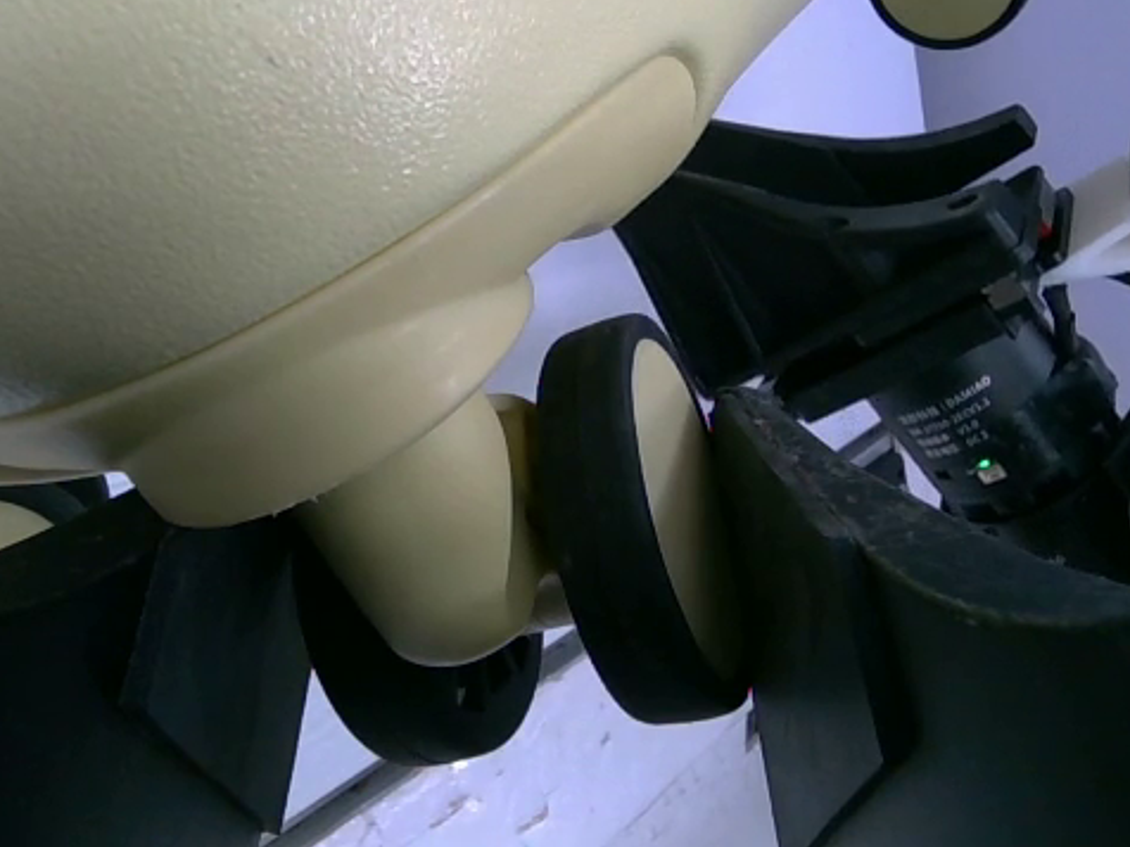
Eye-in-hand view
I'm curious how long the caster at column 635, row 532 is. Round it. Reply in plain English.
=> In the real world, the longest dimension of the caster at column 635, row 532 is about 2 inches.
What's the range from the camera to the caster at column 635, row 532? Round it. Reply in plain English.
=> The caster at column 635, row 532 lies at roughly 4 inches from the camera.
